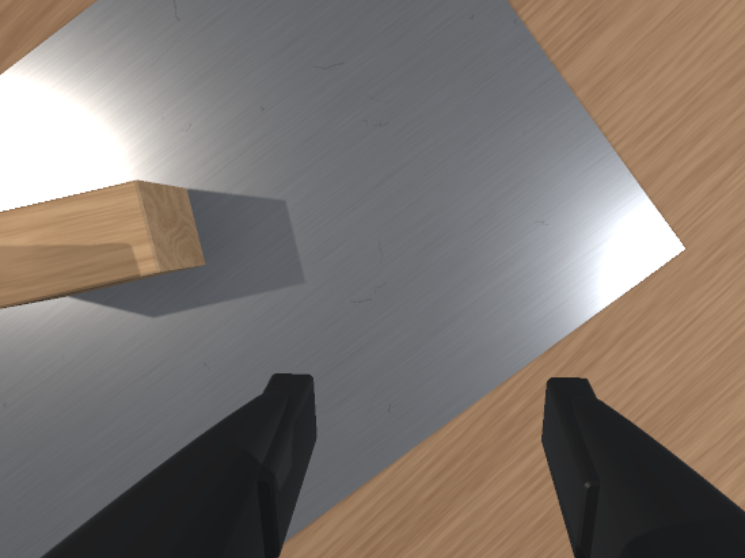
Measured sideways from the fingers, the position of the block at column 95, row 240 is 15.7 centimetres left.
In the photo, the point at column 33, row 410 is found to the left of the gripper.
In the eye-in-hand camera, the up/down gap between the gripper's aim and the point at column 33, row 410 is 11.9 centimetres down.
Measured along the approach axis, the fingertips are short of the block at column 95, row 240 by 15.0 centimetres.
